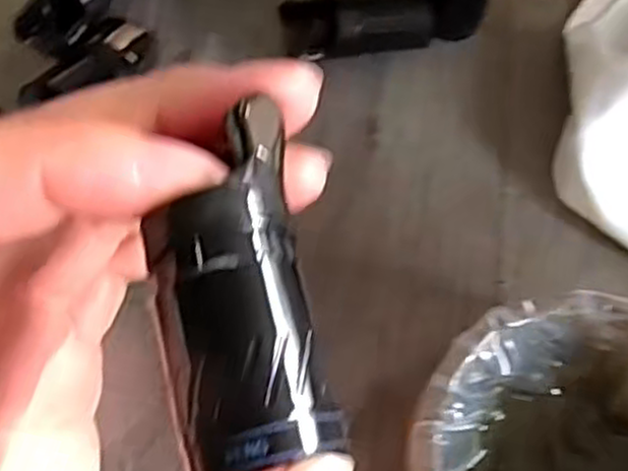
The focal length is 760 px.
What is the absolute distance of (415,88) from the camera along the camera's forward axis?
0.272 meters

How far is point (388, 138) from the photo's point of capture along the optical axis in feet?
0.874

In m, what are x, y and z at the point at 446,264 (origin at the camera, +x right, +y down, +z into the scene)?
(0.045, 0.010, 0.253)

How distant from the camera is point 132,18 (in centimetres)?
28.2

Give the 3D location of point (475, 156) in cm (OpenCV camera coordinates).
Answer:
(5.6, -2.8, 26.2)

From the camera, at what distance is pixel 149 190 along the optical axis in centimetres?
11.1

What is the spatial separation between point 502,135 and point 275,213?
6.42 inches

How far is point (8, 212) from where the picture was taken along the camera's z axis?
0.109 metres

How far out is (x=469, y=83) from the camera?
10.62 inches

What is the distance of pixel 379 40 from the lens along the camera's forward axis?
0.263 meters

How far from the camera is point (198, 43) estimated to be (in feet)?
0.915

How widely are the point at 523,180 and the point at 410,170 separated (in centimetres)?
4.0

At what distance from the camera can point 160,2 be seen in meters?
0.285

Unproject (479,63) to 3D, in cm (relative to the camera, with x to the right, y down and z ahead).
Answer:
(6.0, -6.3, 27.1)

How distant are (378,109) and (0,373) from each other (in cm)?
16.7
